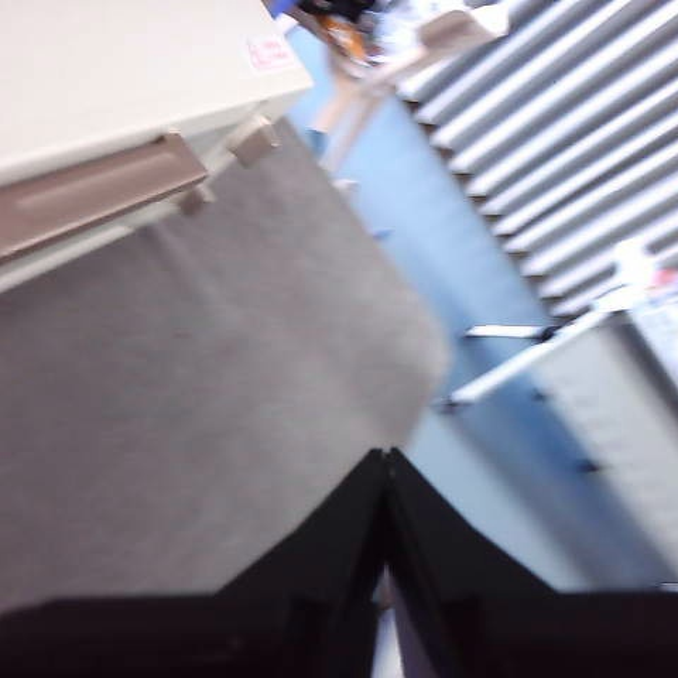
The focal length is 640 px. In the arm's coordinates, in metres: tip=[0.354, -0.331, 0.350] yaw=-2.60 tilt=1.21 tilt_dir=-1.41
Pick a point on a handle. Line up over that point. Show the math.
Handle: at (20, 218)
Where the gripper would land: left of the image
Offset right in the image ≈ -0.067 m, ignoring height (the point only appears right of the landing spot because of the viewpoint)
Offset up in the image ≈ 0.142 m
Image right, in the arm's axes = (cos(yaw), sin(yaw)) = (cos(-2.60), sin(-2.60)) = (-0.857, -0.516)
Image up, in the arm's axes = (-sin(yaw), cos(yaw)) = (0.516, -0.857)
Move = offset right × image right + offset up × image up = -0.067 × (-0.857, -0.516) + 0.142 × (0.516, -0.857) = (0.131, -0.087) m
New position = tip + move = (0.354, -0.331) + (0.131, -0.087) = (0.485, -0.418) m
Distance to move = √(0.131² + (-0.087)²) = 0.157 m
Lined up before moving (within 0.02 m)? 0.157 ≥ 0.02, so no
